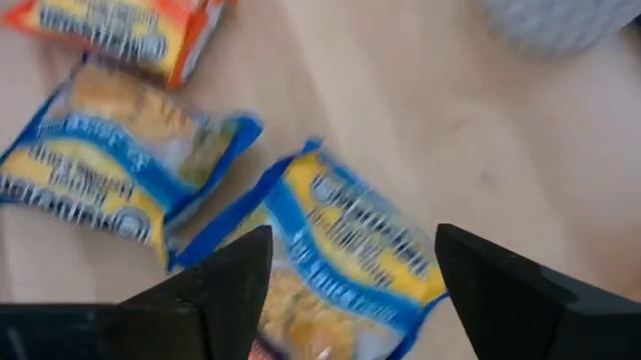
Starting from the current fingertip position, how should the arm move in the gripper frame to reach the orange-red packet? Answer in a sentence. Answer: That's 12.8 cm left, 7.4 cm up and 14.6 cm forward.
